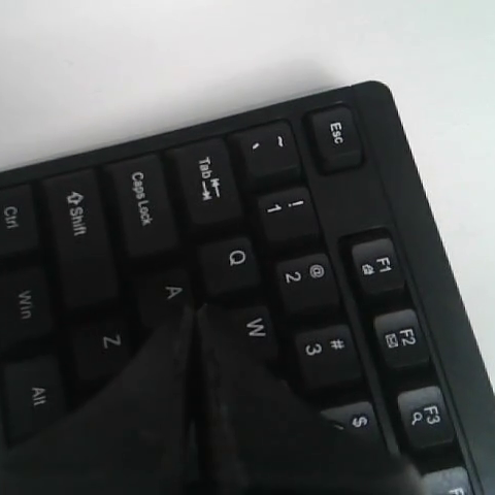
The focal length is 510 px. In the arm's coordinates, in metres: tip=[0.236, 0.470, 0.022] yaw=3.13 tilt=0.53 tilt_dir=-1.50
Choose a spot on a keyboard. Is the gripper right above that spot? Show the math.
Keyboard: at (284, 213)
Where the gripper would land: (196, 357)
Gap right in the picture ≈ 0.025 m
Gap up in the picture ≈ 0.041 m
Picture right, in the arm's axes = (cos(yaw), sin(yaw)) = (cos(3.13), sin(3.13)) = (-1.000, 0.012)
Picture up, in the arm's axes = (-sin(yaw), cos(yaw)) = (-0.012, -1.000)
Move = gap right * picture right + gap up * picture up = 0.025 * (-1.000, 0.012) + 0.041 * (-0.012, -1.000) = (-0.025, -0.041) m
Target = tip + move = (0.236, 0.470) + (-0.025, -0.041) = (0.211, 0.429) m
Length of the move = sqrt((-0.025)^2 + (-0.041)^2) = 0.048 m
Lined up (within 0.02 m)? 0.048 >= 0.02, so no
